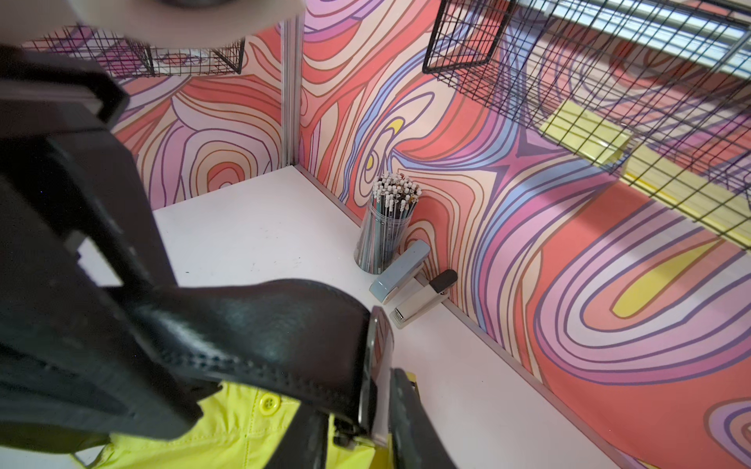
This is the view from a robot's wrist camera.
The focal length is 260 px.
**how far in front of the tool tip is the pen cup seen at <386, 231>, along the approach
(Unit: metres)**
Approximately 0.370 m.

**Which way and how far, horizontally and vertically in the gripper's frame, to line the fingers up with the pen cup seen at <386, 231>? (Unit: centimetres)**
Right by 3.9 cm; down by 12.2 cm.

